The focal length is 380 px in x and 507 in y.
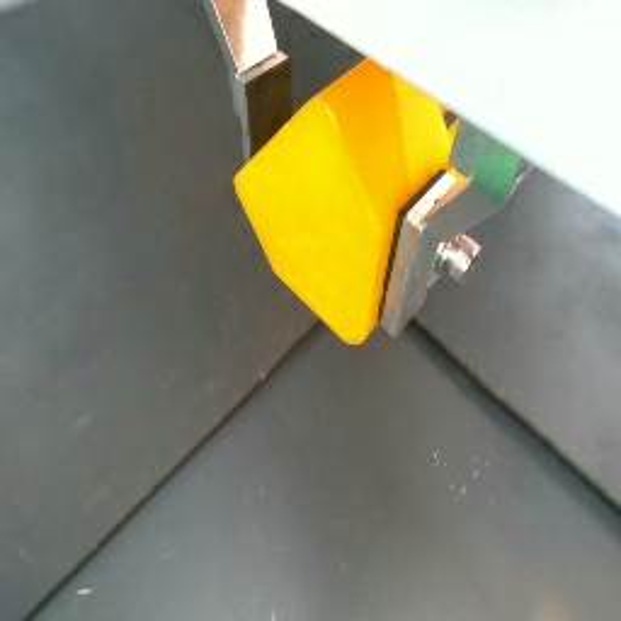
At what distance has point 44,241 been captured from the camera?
0.201 metres

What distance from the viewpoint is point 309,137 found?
113mm

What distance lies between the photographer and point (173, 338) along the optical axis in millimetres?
235

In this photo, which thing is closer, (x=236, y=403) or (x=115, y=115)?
(x=115, y=115)

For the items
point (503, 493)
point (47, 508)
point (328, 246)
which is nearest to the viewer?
point (328, 246)

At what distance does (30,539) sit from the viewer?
0.201 metres

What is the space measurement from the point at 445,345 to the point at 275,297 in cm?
12.4

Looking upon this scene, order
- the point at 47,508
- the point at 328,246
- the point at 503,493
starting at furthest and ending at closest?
the point at 503,493 > the point at 47,508 > the point at 328,246

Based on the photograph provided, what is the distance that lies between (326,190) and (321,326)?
0.587ft

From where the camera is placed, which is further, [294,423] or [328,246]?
[294,423]

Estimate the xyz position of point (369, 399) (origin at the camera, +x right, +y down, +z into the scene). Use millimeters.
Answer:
(47, 45, 265)

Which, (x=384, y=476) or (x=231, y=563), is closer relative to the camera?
(x=231, y=563)

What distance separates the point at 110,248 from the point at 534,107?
21.4 cm

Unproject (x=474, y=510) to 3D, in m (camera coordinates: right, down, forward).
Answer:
(0.104, 0.090, 0.229)

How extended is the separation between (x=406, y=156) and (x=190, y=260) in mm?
159

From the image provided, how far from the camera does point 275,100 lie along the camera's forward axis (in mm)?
153

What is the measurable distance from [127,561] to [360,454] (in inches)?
5.82

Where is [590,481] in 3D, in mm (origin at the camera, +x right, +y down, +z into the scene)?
(173, 76, 227)

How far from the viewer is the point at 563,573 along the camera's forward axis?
0.212 m

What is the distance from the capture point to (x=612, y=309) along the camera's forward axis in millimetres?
223

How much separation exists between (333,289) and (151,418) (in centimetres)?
14.6

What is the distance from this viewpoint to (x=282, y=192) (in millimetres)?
136

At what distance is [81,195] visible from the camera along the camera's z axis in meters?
0.209
